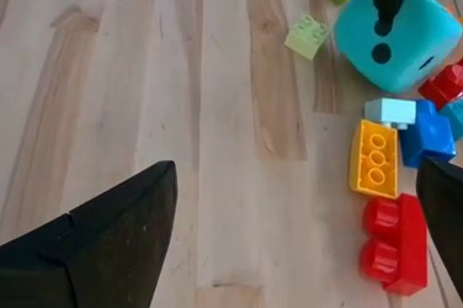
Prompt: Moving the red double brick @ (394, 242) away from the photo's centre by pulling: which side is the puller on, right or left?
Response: Right.

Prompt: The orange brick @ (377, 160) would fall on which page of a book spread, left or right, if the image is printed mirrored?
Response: Left.

